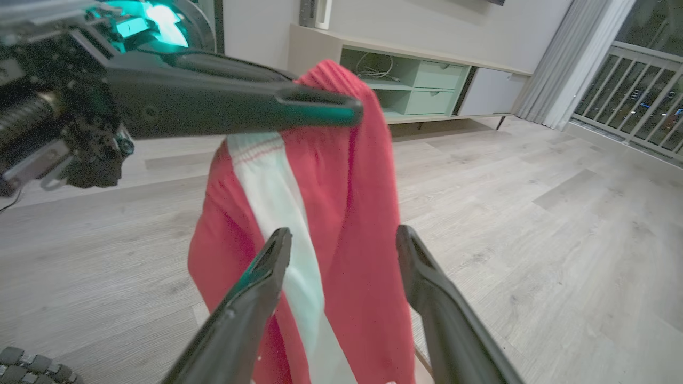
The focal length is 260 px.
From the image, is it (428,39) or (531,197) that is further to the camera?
(428,39)

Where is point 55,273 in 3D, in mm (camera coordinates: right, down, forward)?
(-697, 196, 624)

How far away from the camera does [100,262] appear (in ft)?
2.196

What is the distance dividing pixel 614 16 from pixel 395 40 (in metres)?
2.733

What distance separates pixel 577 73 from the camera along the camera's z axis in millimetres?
2924

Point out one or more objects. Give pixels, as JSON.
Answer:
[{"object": "hanging garment", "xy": [342, 175]}]

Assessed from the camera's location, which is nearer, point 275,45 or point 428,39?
point 275,45

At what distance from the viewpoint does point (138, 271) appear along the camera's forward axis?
0.667m

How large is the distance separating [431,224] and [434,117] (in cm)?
96.7

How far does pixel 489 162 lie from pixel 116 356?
1.990 meters

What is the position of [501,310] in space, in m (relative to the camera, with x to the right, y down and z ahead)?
(0.469, 0.343, 0.771)

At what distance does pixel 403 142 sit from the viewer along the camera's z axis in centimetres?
176.9

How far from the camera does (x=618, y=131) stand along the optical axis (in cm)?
301.7

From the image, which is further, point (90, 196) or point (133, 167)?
point (133, 167)

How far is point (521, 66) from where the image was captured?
2.951 meters

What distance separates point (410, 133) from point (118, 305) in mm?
1844

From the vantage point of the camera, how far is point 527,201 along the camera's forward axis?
4.633 feet

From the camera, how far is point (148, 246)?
73.5cm
